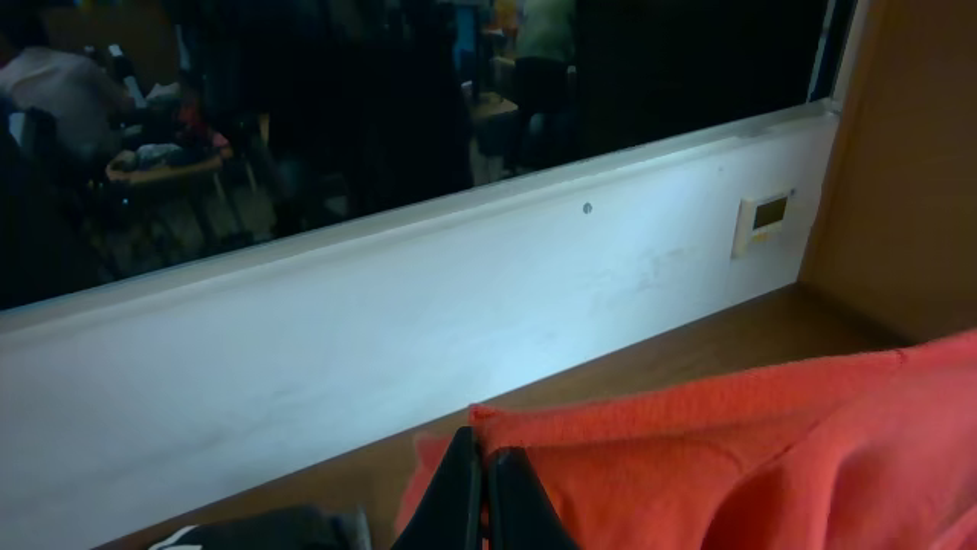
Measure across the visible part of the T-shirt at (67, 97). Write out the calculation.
Real span ≈ 7.6 cm
Edge pixels: (52, 116), (95, 64)
Apparent span = √((95 − 52)² + (116 − 64)²) = 67 px
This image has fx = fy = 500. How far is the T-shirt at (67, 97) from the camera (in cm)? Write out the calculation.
Depth = focal length × real span ÷ apparent span = 500 × 7.6 ÷ 67 = 56.7 cm
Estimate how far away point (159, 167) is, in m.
0.604
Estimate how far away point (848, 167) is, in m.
0.964
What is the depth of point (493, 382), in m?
0.907
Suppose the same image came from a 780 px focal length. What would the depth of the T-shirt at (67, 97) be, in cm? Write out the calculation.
Depth = focal length × real span ÷ apparent span = 780 × 7.6 ÷ 67 = 88.5 cm
